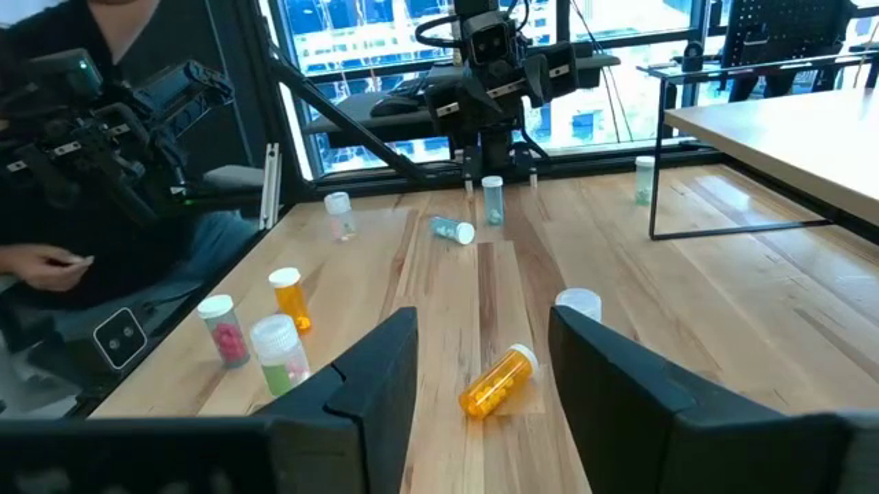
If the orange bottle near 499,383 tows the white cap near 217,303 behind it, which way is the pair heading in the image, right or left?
right
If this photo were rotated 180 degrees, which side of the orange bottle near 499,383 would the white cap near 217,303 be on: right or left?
right
